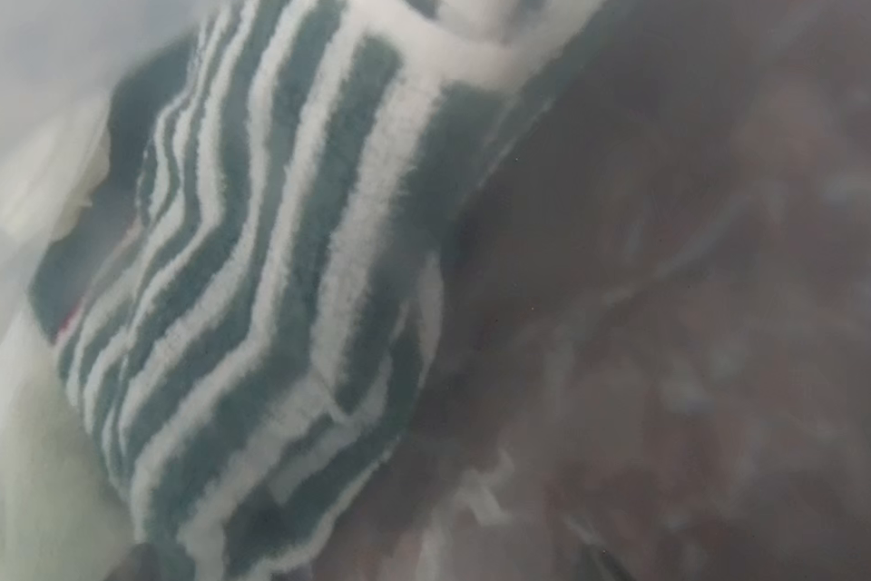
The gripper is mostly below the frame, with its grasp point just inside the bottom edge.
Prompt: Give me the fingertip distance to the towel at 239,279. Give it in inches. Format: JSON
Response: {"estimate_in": 2.1}

